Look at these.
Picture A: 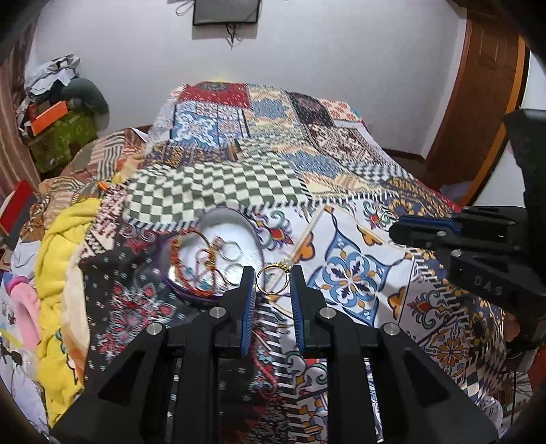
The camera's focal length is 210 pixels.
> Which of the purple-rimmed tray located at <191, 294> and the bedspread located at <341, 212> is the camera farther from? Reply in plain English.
The bedspread, by depth.
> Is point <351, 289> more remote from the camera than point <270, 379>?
yep
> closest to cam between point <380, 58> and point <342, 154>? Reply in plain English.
point <342, 154>
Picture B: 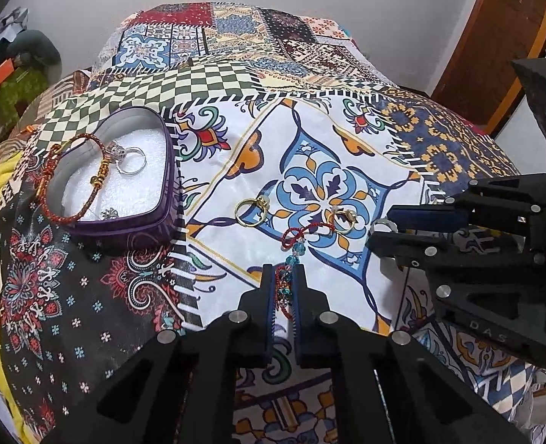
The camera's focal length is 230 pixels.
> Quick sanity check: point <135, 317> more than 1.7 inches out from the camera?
yep
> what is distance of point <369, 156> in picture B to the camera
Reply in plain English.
Maybe 7.1 inches.
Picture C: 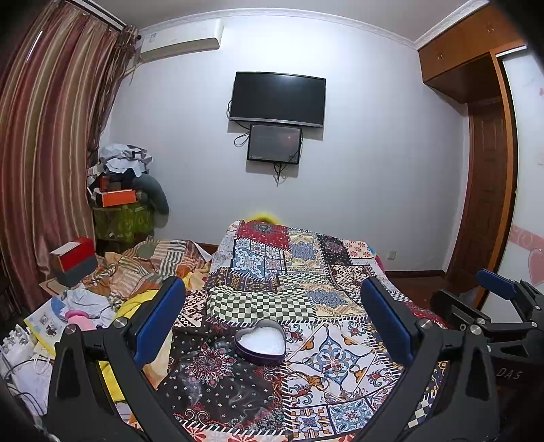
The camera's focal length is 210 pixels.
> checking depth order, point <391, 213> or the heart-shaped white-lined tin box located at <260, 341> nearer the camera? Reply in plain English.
The heart-shaped white-lined tin box located at <260, 341> is nearer.
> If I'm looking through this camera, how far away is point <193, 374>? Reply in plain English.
About 10.3 inches.
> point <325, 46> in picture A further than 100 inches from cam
nope
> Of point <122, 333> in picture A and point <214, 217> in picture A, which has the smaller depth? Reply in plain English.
That would be point <122, 333> in picture A.
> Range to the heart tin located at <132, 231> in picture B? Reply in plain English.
Close to 4.1 inches.
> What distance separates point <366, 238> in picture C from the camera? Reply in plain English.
69.4 inches, roughly.
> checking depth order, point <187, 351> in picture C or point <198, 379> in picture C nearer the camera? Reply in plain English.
Point <198, 379> in picture C is in front.
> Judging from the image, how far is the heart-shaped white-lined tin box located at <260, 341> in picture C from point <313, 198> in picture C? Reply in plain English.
I get 56.6 inches.
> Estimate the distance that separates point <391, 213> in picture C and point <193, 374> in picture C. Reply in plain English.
I'd say 75.3 inches.
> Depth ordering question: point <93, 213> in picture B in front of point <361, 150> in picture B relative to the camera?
yep
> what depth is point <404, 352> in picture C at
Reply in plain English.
About 2.2 inches.
